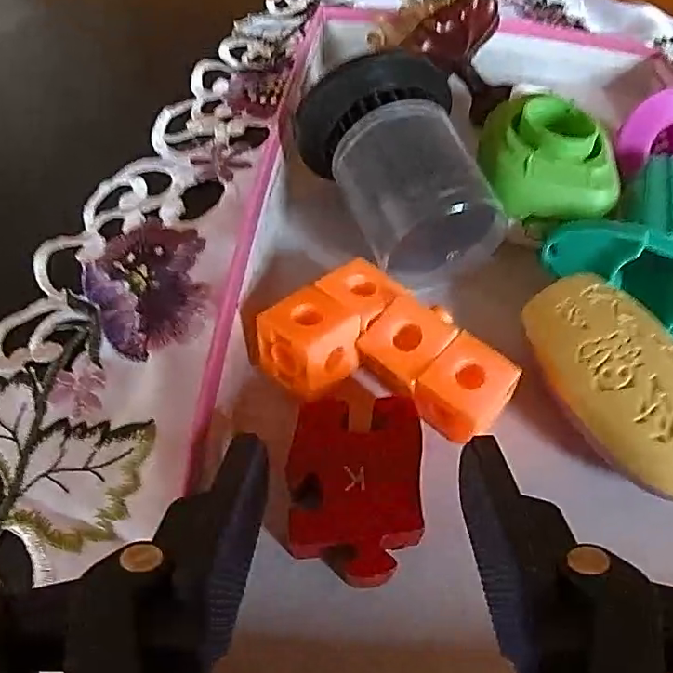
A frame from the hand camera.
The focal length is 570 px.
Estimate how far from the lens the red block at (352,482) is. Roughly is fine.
13 centimeters.
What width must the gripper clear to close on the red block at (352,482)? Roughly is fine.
3 centimeters.
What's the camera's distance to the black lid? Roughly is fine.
17 centimeters.
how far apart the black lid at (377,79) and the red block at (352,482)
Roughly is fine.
12 centimeters.
